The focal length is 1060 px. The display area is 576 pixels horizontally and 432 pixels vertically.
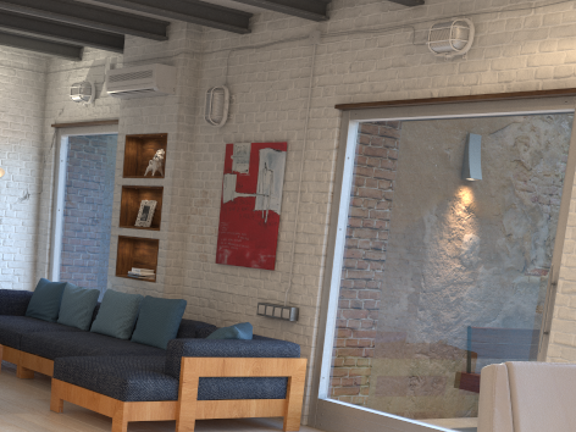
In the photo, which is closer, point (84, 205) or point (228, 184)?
point (228, 184)

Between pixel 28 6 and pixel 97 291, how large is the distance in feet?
7.90

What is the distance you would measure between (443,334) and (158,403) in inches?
75.4

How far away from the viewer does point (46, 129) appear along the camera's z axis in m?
11.3

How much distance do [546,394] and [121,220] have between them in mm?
6502

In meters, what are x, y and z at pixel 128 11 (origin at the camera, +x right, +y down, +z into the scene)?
(-1.30, -1.62, 9.05)

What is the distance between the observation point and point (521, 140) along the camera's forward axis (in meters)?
6.78

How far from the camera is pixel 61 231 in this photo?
1114 centimetres

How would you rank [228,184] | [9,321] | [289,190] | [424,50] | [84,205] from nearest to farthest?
[424,50]
[289,190]
[228,184]
[9,321]
[84,205]

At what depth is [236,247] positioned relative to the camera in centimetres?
862

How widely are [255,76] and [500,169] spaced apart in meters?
2.51

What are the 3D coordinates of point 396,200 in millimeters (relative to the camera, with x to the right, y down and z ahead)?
(726, -88, 7520)

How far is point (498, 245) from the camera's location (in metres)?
6.81

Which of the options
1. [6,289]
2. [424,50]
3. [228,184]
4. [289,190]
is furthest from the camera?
[6,289]

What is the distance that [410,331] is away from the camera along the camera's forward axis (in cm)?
728

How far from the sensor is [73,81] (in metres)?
10.9

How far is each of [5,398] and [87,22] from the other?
10.1 feet

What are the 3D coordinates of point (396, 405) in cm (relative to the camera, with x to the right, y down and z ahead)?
(75, 129, 730)

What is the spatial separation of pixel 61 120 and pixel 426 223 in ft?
16.7

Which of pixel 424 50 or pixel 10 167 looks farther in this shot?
pixel 10 167

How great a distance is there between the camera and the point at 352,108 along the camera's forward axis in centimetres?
776

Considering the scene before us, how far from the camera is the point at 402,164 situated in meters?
7.51

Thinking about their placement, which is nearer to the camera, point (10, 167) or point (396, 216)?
point (396, 216)
